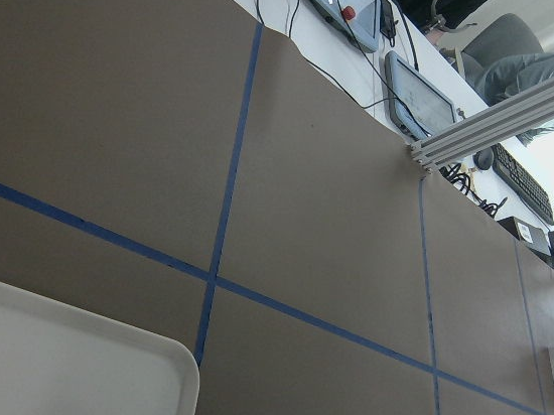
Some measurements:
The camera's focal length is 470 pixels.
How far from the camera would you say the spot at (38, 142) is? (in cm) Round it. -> 39 centimeters.
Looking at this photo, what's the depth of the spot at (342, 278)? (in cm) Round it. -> 60 centimeters.
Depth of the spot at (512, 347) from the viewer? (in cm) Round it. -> 89 centimeters.
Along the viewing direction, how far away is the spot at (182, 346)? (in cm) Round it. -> 40 centimeters.
